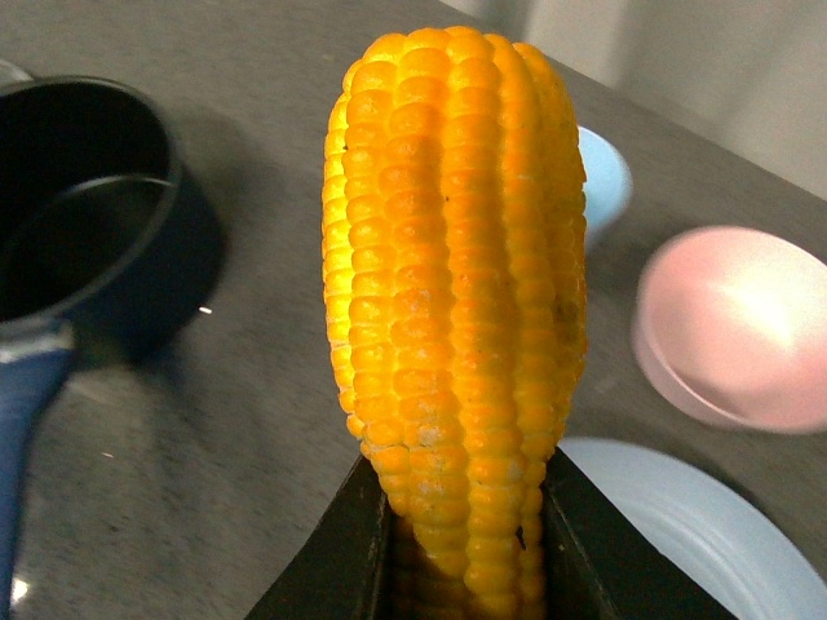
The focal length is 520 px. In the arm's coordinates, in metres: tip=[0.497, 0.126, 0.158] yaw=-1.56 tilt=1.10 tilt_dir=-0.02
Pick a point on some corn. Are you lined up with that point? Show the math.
Corn: pixel (452, 296)
Spot straight below the gripper: (454, 431)
Error right in the picture ≈ -0.004 m
Error up in the picture ≈ 0.007 m
Picture right, in the arm's axes = (cos(yaw), sin(yaw)) = (cos(-1.56), sin(-1.56)) = (0.011, -1.000)
Picture up, in the arm's axes = (-sin(yaw), cos(yaw)) = (1.000, 0.011)
Move = error right * picture right + error up * picture up = -0.004 * (0.011, -1.000) + 0.007 * (1.000, 0.011) = (0.007, 0.004) m
Goal = tip + move = (0.497, 0.126) + (0.007, 0.004) = (0.504, 0.130) m
Length of the move = sqrt(0.007^2 + 0.004^2) = 0.008 m
Lined up (within 0.02 m)? 0.008 < 0.02, so yes
